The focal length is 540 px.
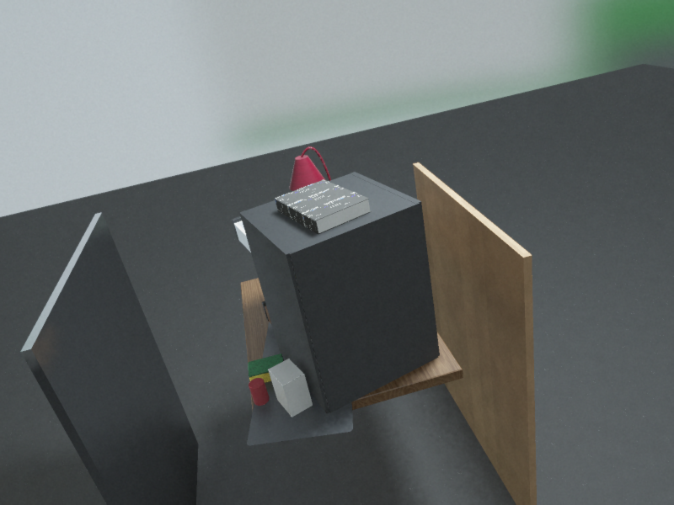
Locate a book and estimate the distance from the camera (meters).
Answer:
(323, 206), 1.163 meters

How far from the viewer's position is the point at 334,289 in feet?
3.740

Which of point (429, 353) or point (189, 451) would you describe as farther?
point (189, 451)

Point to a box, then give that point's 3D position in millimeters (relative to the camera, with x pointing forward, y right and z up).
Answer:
[291,387], at (1236, -105, -308)

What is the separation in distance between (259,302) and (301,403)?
54.8 centimetres

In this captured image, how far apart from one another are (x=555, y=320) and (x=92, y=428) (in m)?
1.966

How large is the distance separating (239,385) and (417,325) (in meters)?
1.386

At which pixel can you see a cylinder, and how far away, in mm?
(259, 391), 1301 mm

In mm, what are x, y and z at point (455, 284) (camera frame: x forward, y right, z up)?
(1730, 377, -103)

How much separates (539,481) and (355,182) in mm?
1166

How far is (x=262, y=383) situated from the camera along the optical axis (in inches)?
51.37

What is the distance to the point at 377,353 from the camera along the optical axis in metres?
1.258

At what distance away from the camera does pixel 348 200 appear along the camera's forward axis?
1.166 meters

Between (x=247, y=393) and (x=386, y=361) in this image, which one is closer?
(x=386, y=361)

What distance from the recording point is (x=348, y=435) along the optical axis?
2.068 meters

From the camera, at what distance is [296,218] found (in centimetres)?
118.7

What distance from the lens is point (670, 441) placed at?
1791 millimetres

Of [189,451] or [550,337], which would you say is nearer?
[189,451]

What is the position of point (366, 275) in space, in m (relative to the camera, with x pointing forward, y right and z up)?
(1.167, 0.064, -0.050)

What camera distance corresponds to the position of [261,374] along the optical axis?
1378mm
